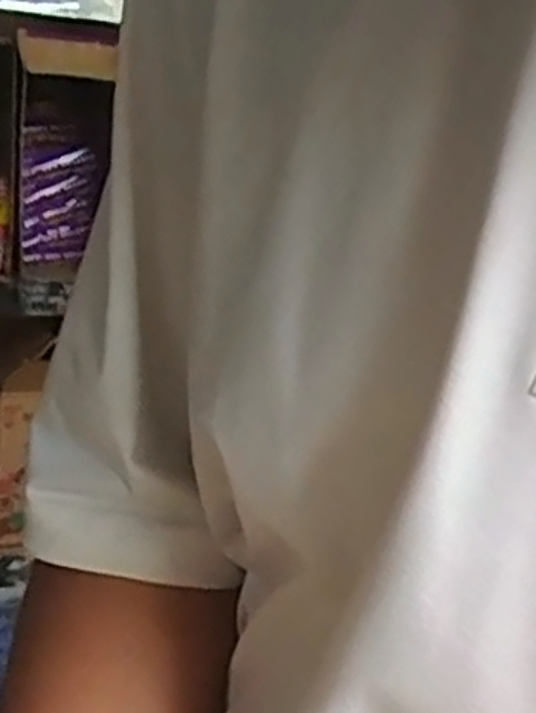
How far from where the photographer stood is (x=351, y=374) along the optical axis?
0.21 m

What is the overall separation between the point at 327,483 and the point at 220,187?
8.9cm

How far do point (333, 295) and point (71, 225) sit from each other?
1261 mm

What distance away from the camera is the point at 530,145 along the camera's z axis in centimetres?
17.4

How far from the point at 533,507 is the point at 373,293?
0.06 m

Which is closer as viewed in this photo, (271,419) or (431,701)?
(431,701)

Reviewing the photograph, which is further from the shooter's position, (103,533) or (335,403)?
(103,533)

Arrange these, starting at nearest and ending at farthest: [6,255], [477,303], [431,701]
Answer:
[477,303] → [431,701] → [6,255]

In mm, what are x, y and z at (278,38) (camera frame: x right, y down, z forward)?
(3, -83, 228)

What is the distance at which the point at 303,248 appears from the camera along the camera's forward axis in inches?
8.68

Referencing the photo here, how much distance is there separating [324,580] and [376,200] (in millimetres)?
99

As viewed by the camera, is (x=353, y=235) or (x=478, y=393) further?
(x=353, y=235)

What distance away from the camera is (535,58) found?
172 millimetres

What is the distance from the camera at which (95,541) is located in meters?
0.33

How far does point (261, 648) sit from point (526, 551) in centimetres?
12.3

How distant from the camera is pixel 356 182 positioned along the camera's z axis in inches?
8.25

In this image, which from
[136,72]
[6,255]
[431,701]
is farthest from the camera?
[6,255]

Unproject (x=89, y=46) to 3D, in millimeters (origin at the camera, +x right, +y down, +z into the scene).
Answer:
(-245, -425, 1176)

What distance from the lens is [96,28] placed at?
122.5 centimetres

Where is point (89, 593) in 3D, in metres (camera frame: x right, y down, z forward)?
(-0.065, 0.086, 0.318)

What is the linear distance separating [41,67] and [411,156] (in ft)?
3.60

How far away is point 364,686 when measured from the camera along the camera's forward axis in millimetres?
207

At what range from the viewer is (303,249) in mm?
220
